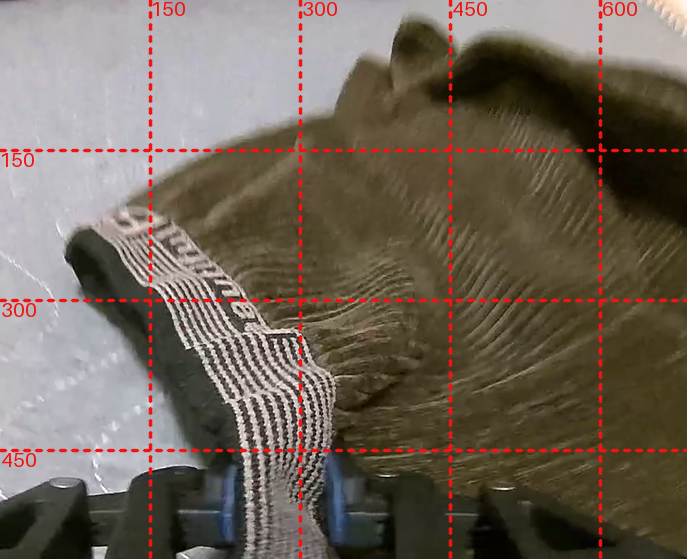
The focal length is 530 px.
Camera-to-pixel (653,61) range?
approximately 80.9 cm
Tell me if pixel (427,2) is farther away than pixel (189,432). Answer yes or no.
yes
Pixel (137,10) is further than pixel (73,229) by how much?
approximately 28.1 cm
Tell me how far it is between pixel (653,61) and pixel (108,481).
approximately 104.5 cm
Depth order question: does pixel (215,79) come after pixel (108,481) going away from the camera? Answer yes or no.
yes
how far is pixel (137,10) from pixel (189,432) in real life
approximately 58.3 cm
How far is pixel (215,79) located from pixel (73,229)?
approximately 22.7 cm
